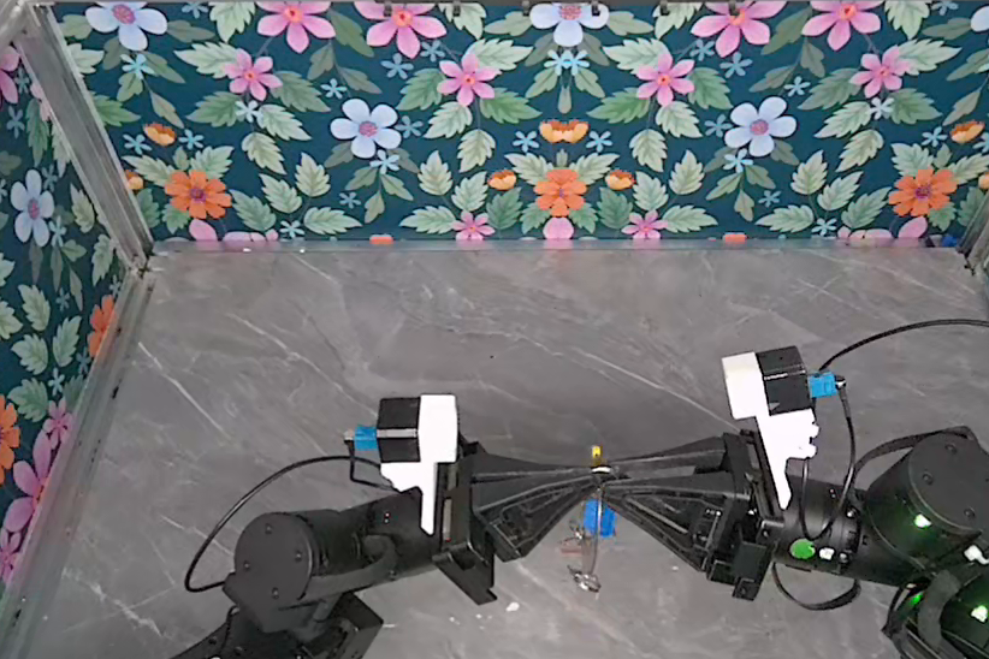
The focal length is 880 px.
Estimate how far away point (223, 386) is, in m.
1.089
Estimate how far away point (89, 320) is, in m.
1.164
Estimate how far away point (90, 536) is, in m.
0.957
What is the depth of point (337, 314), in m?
1.163
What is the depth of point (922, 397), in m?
1.078
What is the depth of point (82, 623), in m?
0.900
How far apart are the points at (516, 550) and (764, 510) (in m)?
0.163
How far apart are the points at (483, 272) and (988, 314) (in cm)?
70.4
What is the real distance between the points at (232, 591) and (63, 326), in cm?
70.8
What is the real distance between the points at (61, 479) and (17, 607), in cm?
15.7
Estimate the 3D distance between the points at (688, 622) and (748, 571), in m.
0.407
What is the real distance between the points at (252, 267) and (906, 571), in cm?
94.8
